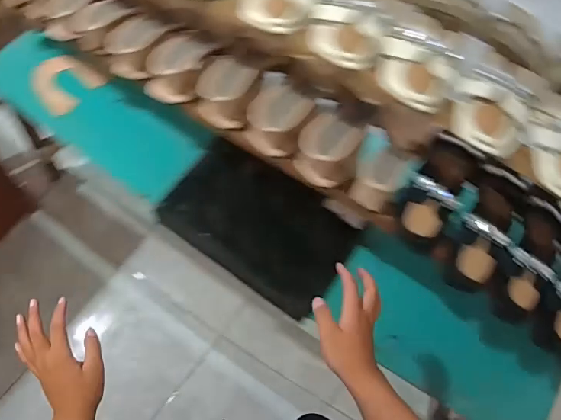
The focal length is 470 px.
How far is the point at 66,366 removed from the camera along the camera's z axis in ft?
1.485

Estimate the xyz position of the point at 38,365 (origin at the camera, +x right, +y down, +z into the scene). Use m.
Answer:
(-0.258, 0.186, 0.461)

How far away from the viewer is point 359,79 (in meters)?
0.705

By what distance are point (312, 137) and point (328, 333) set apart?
27.2 centimetres

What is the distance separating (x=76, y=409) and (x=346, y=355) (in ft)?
0.989

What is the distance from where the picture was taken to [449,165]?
69.1 centimetres

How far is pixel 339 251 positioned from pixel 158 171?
0.392m

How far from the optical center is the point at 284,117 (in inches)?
26.00

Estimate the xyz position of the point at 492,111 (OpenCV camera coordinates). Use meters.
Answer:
(0.251, -0.099, 0.495)

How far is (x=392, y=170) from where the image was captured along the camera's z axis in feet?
2.210

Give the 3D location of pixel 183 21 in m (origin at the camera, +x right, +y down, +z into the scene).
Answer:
(-0.153, -0.312, 0.721)

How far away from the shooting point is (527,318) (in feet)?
2.102

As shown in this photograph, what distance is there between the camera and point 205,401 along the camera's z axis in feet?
4.266

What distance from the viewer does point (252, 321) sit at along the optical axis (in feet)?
4.412

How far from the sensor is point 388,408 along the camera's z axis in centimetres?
51.8

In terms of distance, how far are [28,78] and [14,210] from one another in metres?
0.555

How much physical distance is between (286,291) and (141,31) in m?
0.555
